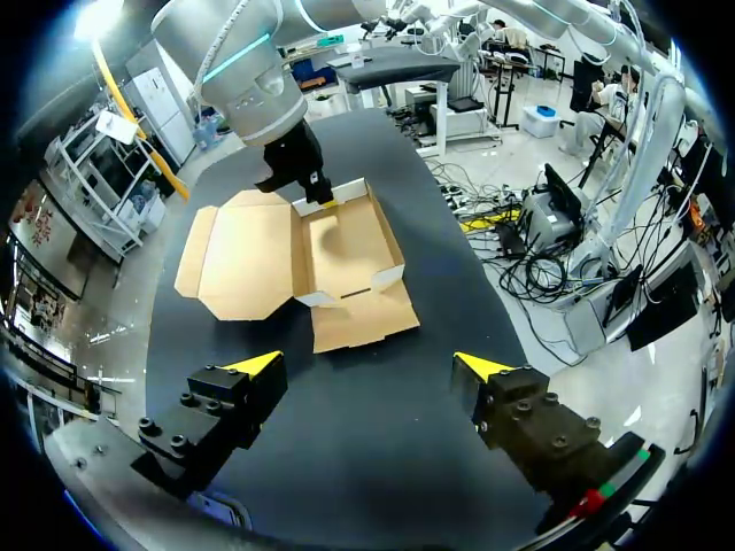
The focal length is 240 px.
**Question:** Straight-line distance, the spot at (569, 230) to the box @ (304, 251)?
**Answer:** 116.2 centimetres

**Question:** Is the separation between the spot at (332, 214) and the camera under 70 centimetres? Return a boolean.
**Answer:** true

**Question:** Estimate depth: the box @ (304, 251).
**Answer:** 38.4 centimetres

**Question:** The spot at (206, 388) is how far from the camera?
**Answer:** 6.5 centimetres

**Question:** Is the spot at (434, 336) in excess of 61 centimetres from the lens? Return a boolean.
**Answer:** false

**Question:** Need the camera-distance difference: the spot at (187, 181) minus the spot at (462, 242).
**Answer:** 208.3 centimetres

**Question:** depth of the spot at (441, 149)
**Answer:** 163.5 centimetres

